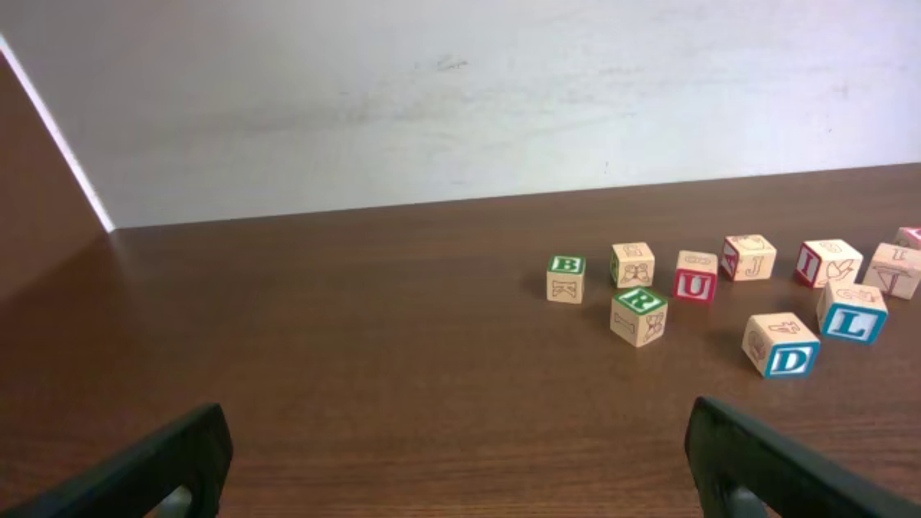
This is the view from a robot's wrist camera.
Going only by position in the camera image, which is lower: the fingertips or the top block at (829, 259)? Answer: The fingertips.
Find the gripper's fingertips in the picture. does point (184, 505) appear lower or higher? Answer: Lower.
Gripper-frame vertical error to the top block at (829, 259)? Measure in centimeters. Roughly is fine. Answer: 9 cm down.
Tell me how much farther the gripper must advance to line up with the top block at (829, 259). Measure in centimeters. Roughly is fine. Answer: 26 cm.
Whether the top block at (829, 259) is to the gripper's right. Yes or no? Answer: Yes.
